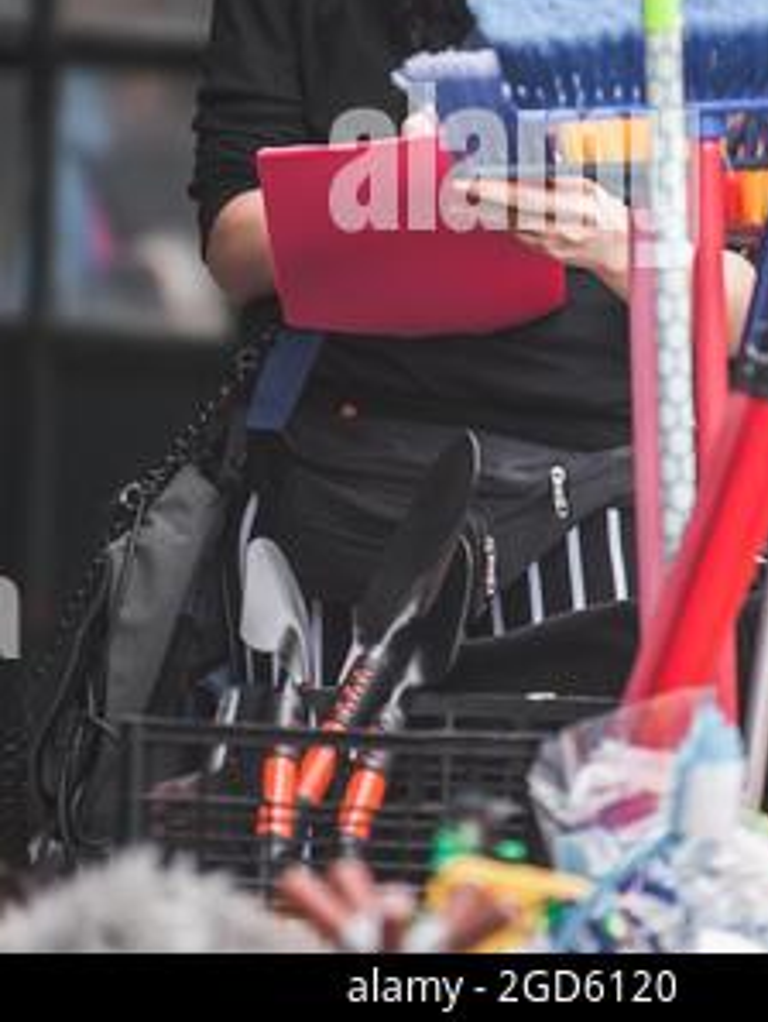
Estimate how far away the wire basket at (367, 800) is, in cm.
369.3
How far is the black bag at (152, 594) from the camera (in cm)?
455.1
